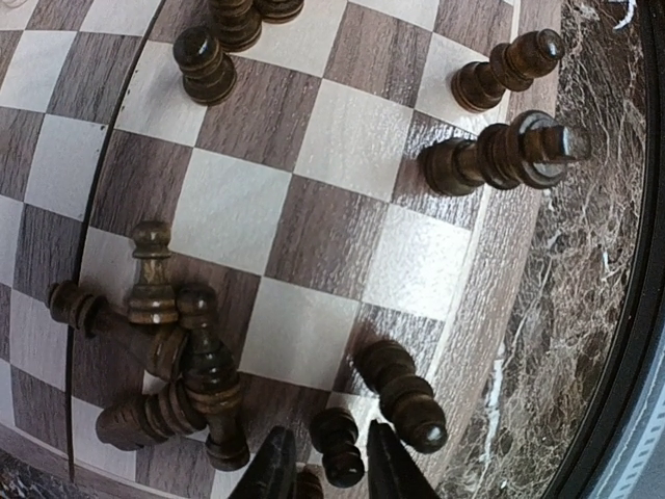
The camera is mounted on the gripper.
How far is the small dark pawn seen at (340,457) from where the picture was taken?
Roughly 0.086 metres.
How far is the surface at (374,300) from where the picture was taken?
Roughly 0.106 metres.
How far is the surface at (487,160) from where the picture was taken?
Roughly 0.073 metres.
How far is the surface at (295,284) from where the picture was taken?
Roughly 0.103 metres.
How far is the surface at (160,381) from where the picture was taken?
Roughly 0.101 metres.
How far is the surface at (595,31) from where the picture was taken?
Roughly 0.132 metres.
